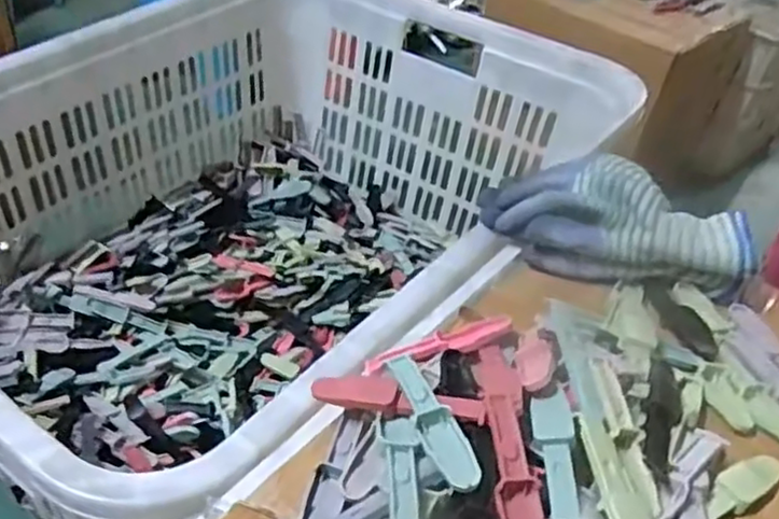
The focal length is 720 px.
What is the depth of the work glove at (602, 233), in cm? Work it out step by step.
Edge pixels: (479, 205), (752, 238)
True size ≈ 21.5 cm
Size in pixels = √((752 − 479)² + (238 − 205)²) = 275 px
Distance = focal length × true size ÷ size in pixels = 720 × 21.5 ÷ 275 = 56.3 cm
